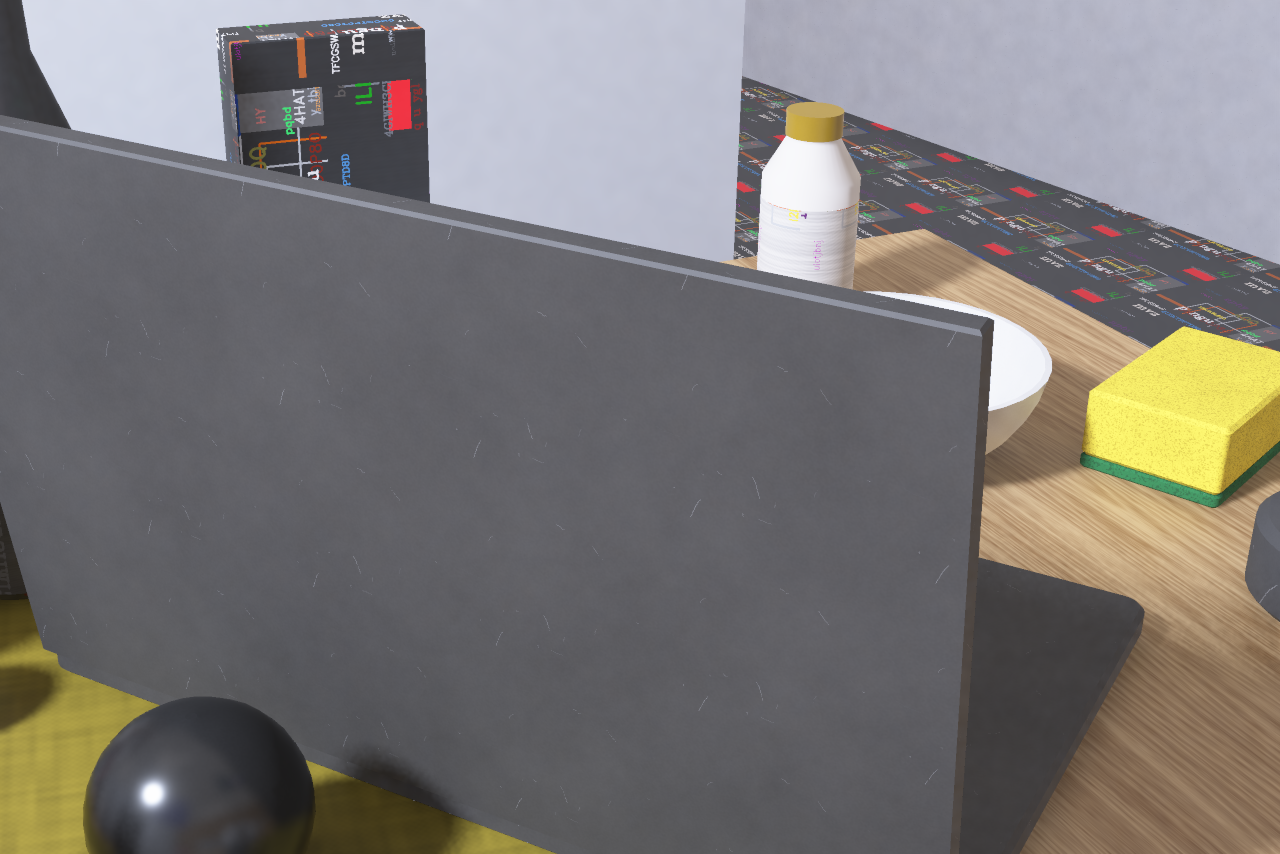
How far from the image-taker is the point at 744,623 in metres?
0.479

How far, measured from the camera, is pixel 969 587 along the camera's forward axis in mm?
439

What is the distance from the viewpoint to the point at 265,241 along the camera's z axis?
493 millimetres

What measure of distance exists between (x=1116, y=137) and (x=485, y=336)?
12.217ft

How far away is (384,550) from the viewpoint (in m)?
0.535

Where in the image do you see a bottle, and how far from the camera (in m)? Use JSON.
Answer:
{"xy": [810, 200], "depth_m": 0.938}

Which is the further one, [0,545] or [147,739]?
[0,545]

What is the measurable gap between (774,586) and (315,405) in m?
0.145

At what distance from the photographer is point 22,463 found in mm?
603

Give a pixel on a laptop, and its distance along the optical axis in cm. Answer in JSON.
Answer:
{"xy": [527, 513], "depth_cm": 49.7}

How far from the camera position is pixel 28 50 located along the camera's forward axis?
2.490ft

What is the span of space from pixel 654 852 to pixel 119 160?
25.5 cm

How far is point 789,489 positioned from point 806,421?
22 mm

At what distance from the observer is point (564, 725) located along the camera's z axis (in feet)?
1.759

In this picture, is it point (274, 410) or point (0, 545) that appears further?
point (0, 545)

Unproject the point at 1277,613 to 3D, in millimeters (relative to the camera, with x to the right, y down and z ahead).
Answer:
(249, 73, 708)

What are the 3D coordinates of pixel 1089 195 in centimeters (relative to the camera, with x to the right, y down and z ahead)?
(101.3, -52.2, 408.2)

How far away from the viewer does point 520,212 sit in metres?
1.280
